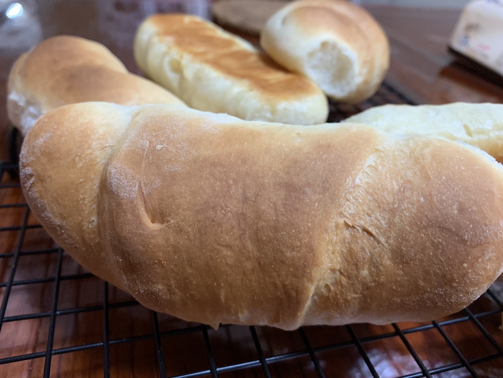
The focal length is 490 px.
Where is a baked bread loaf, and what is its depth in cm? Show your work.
Pixel: (223, 73)
Edges: (137, 35), (327, 115)
Apparent size = √((327 - 137)² + (115 - 35)²) = 206 px
Actual size ≈ 13.0 cm
Distance = focal length · actual size / apparent size = 490 · 13.0 / 206 = 30.9 cm
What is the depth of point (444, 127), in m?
0.22
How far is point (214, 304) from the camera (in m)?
0.19
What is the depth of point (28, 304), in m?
0.22
